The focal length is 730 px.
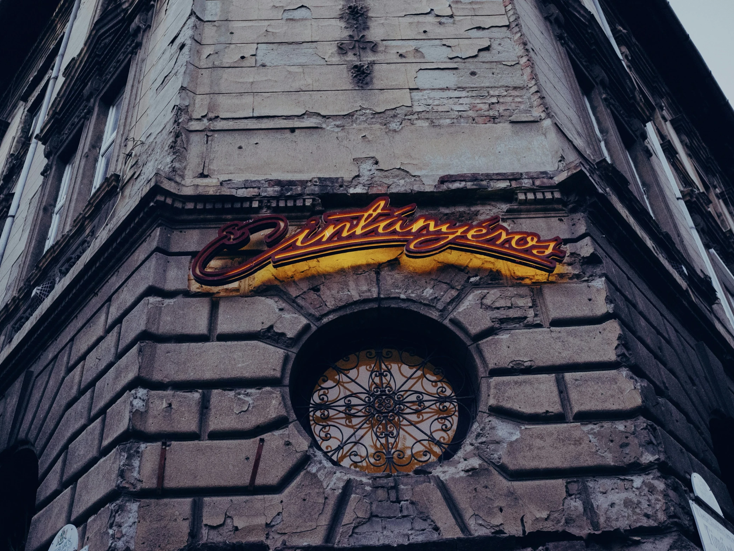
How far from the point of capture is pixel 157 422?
5463mm

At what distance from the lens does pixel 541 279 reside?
6.41 metres

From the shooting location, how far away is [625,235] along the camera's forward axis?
7.11 meters

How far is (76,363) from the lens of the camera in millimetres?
6651

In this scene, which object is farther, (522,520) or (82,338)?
(82,338)

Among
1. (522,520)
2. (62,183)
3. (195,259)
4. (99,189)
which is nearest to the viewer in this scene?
(522,520)

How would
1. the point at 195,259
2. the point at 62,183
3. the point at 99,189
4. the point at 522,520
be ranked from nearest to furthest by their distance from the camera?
1. the point at 522,520
2. the point at 195,259
3. the point at 99,189
4. the point at 62,183

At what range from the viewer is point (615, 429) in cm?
552

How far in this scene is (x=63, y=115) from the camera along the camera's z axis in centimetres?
1090

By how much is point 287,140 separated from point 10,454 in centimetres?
411

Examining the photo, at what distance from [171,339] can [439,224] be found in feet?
8.30

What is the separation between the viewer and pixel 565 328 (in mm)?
6074

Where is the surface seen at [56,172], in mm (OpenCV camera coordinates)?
(-4405, -1454, 10346)

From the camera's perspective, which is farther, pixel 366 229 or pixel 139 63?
pixel 139 63

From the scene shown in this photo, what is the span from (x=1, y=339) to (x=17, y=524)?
7.27 ft

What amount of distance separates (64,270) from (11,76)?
9.32 meters

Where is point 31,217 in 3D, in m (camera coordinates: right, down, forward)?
(-4.59, -0.80, 9.99)

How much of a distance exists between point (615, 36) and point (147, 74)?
8.80 metres

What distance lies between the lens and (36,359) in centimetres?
751

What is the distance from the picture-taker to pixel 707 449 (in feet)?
21.6

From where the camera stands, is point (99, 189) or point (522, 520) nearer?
point (522, 520)

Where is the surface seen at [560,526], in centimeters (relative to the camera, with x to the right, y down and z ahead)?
(134, 173, 508)

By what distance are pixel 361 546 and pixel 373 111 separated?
4.52 metres
